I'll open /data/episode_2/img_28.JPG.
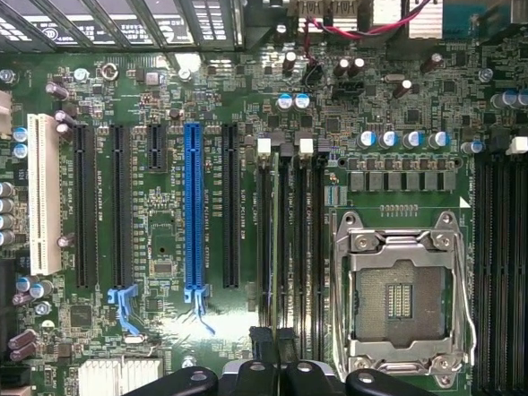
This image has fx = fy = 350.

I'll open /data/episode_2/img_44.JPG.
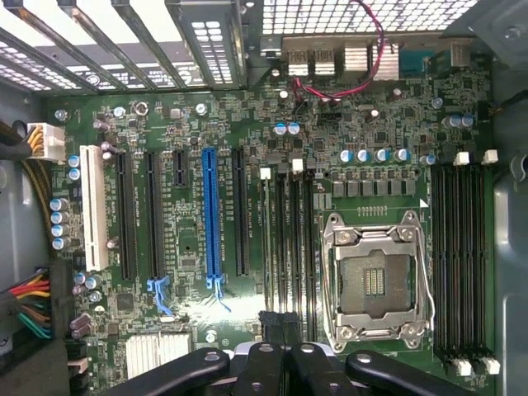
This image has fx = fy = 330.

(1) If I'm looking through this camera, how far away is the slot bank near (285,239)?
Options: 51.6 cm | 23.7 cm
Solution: 23.7 cm
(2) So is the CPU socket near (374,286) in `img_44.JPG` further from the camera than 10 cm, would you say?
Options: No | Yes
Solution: Yes
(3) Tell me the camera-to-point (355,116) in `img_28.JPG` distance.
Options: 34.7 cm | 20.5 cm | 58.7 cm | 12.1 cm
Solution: 20.5 cm
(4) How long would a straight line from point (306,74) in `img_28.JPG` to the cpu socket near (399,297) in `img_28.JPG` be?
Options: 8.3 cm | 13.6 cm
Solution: 13.6 cm
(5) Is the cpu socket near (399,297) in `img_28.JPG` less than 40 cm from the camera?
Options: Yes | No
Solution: Yes
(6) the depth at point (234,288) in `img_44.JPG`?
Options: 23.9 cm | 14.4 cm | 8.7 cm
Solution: 23.9 cm
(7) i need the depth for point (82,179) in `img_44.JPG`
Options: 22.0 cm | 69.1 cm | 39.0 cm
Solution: 22.0 cm
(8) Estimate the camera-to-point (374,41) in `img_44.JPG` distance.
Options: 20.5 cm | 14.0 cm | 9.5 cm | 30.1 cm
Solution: 20.5 cm
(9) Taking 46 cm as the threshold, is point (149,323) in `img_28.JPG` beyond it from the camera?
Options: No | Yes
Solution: No
